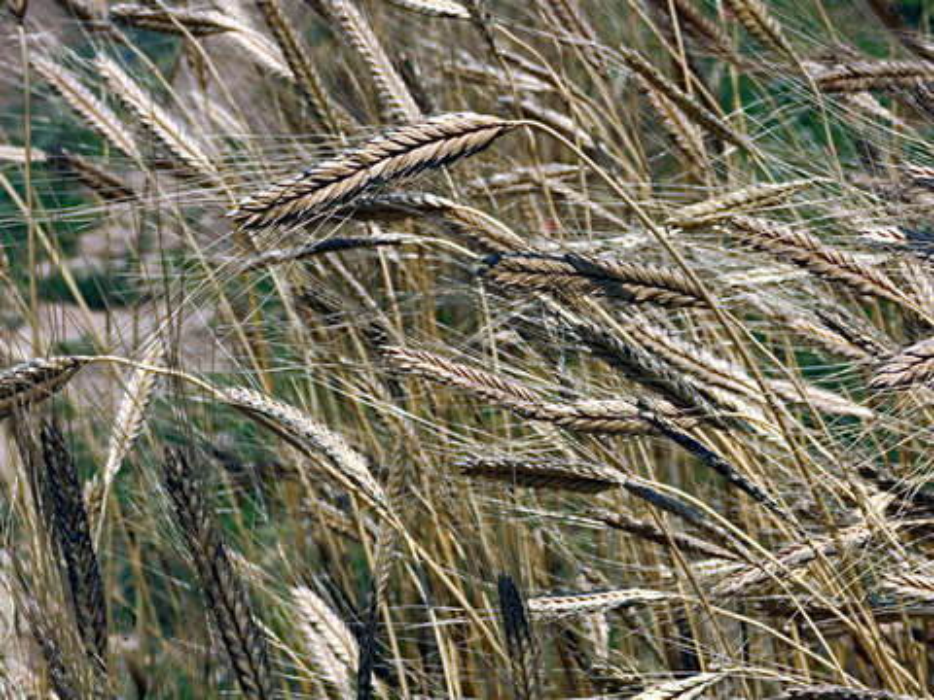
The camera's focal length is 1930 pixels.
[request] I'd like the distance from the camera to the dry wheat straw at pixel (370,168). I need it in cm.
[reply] The depth is 53.5 centimetres.
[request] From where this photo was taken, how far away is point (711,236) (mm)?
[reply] The depth is 630 millimetres.
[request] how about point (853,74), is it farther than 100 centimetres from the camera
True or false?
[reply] False
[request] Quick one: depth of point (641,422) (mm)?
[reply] I'd say 544 millimetres.
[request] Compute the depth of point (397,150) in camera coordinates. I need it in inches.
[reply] Estimated at 21.1 inches.
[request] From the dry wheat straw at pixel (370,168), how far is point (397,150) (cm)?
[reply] Close to 0.9 centimetres.
